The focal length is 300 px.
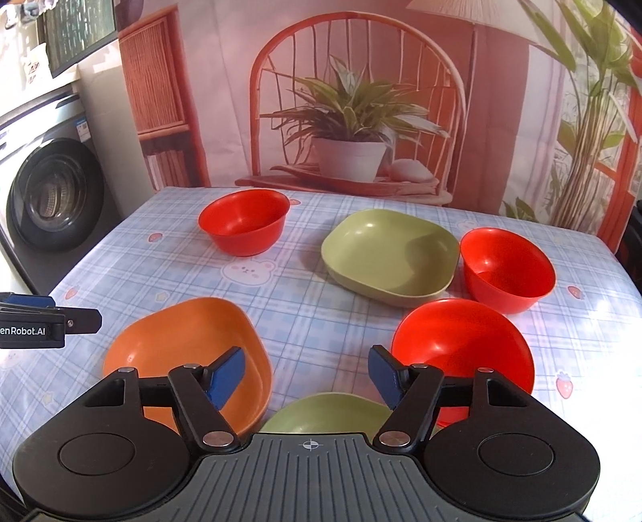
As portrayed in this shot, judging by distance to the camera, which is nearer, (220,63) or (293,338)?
(293,338)

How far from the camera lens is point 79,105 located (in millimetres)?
877

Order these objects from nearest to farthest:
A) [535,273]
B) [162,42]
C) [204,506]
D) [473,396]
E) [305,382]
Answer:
[204,506]
[473,396]
[305,382]
[535,273]
[162,42]

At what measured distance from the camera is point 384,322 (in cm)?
28.5

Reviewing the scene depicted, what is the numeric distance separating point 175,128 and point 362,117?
413 millimetres

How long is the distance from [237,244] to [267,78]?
1.180 feet

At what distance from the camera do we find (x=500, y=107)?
39.1 centimetres

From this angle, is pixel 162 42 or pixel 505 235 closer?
pixel 505 235

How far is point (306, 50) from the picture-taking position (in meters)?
0.41

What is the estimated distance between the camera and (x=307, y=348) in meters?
0.27

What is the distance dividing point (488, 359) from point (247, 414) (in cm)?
20.6

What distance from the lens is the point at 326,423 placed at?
0.20m

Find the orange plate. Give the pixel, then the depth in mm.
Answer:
(185, 345), 270 mm

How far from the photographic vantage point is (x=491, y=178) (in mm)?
497

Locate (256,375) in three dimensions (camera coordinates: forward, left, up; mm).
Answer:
(232, 41, -76)

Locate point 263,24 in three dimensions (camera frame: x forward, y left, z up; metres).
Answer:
(0.391, 0.079, 0.461)

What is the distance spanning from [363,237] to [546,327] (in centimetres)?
25.2

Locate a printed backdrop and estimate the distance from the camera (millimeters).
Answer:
(361,100), 463 millimeters

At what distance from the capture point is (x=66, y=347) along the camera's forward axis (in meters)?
0.27
